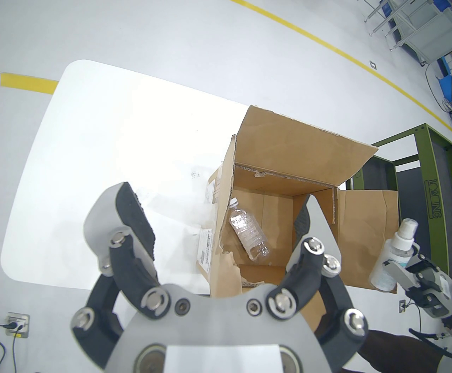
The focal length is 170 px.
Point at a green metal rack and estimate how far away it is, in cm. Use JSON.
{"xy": [379, 175], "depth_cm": 102.1}
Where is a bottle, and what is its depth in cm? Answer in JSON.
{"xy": [253, 240], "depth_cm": 46.2}
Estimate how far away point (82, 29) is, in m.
1.032
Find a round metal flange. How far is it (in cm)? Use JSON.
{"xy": [149, 360], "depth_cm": 4.8}
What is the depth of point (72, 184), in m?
0.392
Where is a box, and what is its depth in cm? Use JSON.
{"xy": [278, 159], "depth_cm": 34.7}
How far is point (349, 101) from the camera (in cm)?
173.7
